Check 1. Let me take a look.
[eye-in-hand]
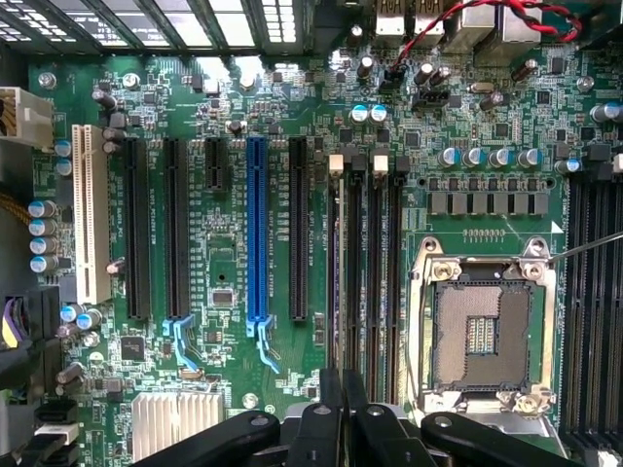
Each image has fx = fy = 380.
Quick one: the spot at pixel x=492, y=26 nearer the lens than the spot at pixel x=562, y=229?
Yes.
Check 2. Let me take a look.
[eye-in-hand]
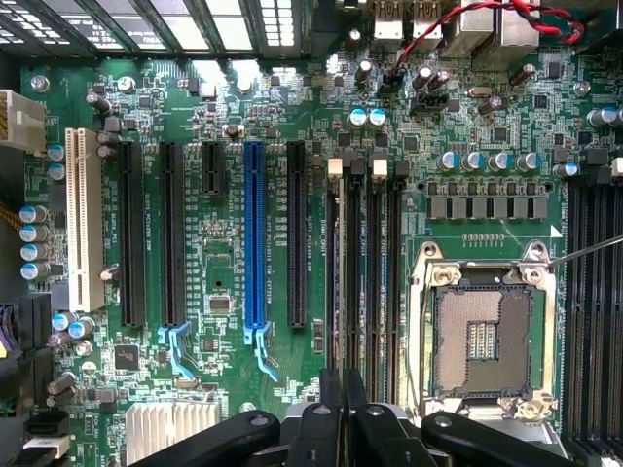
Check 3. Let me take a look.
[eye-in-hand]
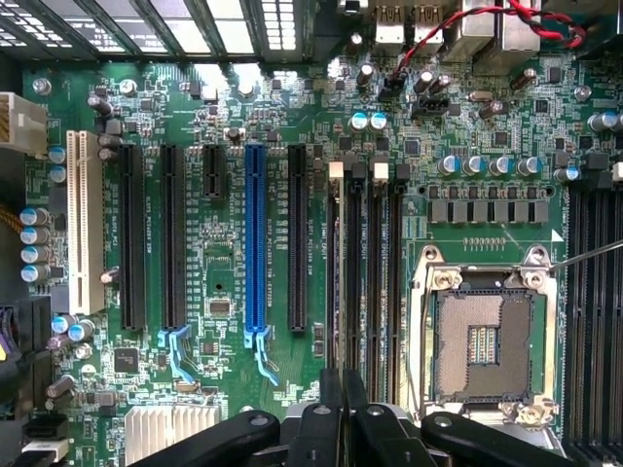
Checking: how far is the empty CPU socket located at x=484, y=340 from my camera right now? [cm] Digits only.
19.7
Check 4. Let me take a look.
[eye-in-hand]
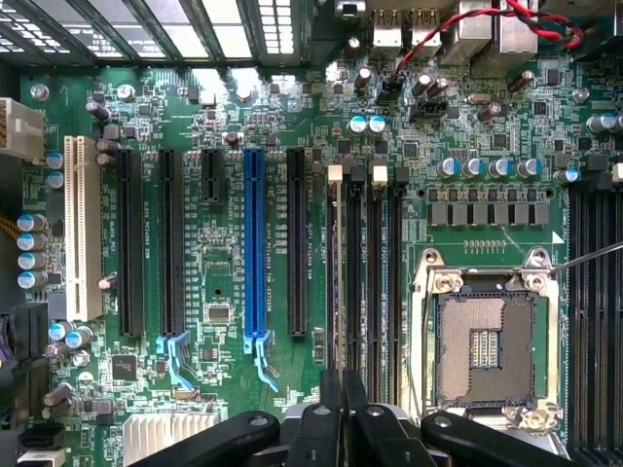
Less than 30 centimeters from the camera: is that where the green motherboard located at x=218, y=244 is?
Yes.
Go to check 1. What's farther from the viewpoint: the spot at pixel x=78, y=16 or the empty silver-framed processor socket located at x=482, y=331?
empty silver-framed processor socket located at x=482, y=331
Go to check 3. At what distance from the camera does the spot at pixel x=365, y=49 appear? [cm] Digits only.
19.1
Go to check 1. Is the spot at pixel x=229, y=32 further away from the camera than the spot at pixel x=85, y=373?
No.
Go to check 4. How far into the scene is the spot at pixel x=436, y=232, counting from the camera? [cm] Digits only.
19.4
